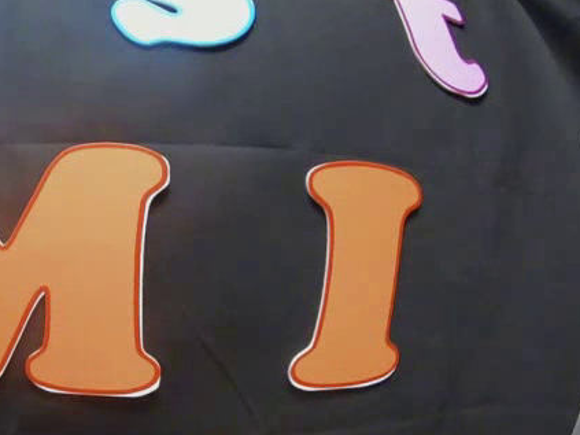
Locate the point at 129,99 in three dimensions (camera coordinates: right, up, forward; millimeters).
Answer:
(-157, 145, 434)

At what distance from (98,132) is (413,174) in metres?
0.380

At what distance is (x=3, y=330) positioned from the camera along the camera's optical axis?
36.5 cm

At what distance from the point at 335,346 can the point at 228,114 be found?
0.314 m

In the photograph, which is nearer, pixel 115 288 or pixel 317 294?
pixel 115 288

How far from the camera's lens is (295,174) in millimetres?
490

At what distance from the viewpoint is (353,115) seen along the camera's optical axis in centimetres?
52.7

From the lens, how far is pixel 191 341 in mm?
441

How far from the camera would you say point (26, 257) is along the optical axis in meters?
0.376

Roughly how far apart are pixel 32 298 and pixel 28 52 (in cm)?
31.9

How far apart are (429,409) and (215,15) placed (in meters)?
0.642

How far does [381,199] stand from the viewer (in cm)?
52.9

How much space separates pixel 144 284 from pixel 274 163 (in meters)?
0.202

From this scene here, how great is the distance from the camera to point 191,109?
45.5cm

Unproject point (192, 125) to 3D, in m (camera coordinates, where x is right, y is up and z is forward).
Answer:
(-0.096, 0.110, 0.454)

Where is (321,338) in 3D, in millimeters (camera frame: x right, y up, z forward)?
(43, -150, 498)

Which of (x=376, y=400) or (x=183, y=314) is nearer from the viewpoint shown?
(x=183, y=314)

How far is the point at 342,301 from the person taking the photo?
0.506 meters

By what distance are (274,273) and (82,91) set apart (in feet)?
0.983

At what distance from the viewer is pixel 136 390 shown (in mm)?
419

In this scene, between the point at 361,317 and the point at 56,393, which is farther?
the point at 361,317
